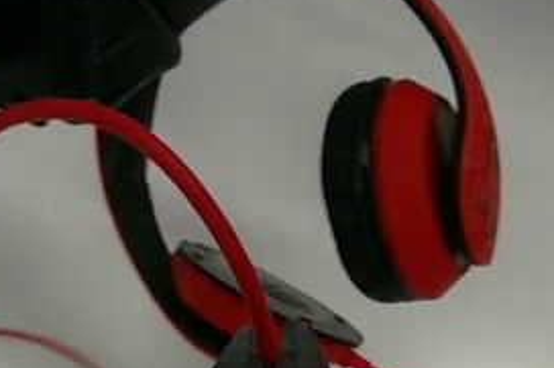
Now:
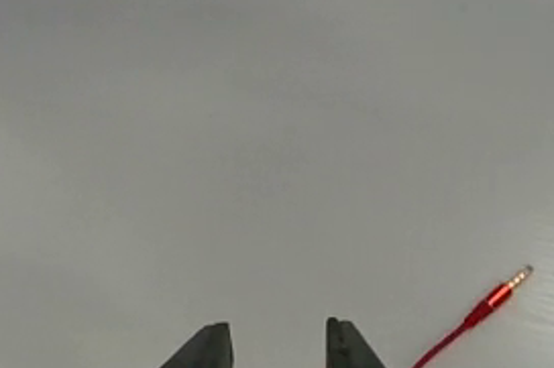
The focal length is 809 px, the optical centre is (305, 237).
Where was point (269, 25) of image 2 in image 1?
hidden
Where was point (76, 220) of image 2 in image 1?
hidden
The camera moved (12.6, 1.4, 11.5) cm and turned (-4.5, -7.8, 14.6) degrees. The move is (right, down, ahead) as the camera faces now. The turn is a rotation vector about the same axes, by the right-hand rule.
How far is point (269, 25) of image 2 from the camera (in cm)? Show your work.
Match in image 1: hidden, so can't triangulate
Depth by eye ~ 42.3 cm
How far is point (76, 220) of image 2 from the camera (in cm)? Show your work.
Match in image 1: hidden, so can't triangulate
Depth by eye ~ 41.4 cm
